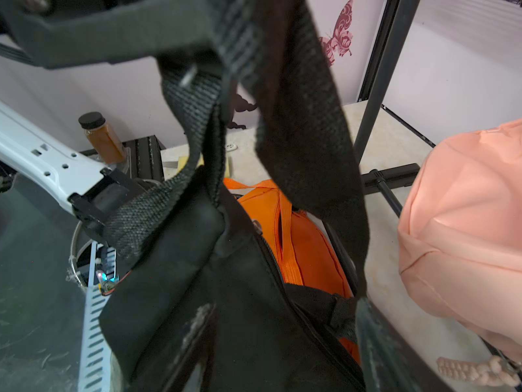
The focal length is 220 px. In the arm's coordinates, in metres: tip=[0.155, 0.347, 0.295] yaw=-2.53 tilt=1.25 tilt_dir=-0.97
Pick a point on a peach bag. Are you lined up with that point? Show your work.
Peach bag: at (504, 219)
Spot straight below the gripper: (276, 387)
Error right in the picture: about 0.182 m
Error up in the picture: about 0.082 m
Picture right, in the arm's axes = (cos(yaw), sin(yaw)) = (cos(-2.53), sin(-2.53)) = (-0.819, -0.574)
Picture up, in the arm's axes = (-sin(yaw), cos(yaw)) = (0.574, -0.819)
Move = error right * picture right + error up * picture up = 0.182 * (-0.819, -0.574) + 0.082 * (0.574, -0.819) = (-0.102, -0.172) m
Goal = tip + move = (0.155, 0.347) + (-0.102, -0.172) = (0.053, 0.175) m
Distance to move = sqrt((-0.102)^2 + (-0.172)^2) = 0.200 m
Lined up (within 0.02 m)? 0.200 >= 0.02, so no
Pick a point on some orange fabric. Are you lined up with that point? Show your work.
Orange fabric: at (302, 249)
Spot straight below the gripper: (276, 387)
Error right in the picture: about 0.036 m
Error up in the picture: about 0.166 m
Picture right, in the arm's axes = (cos(yaw), sin(yaw)) = (cos(-2.53), sin(-2.53)) = (-0.819, -0.574)
Picture up, in the arm's axes = (-sin(yaw), cos(yaw)) = (0.574, -0.819)
Move = error right * picture right + error up * picture up = 0.036 * (-0.819, -0.574) + 0.166 * (0.574, -0.819) = (0.066, -0.157) m
Goal = tip + move = (0.155, 0.347) + (0.066, -0.157) = (0.221, 0.190) m
Distance to move = sqrt(0.066^2 + (-0.157)^2) = 0.170 m
Lined up (within 0.02 m)? 0.170 >= 0.02, so no
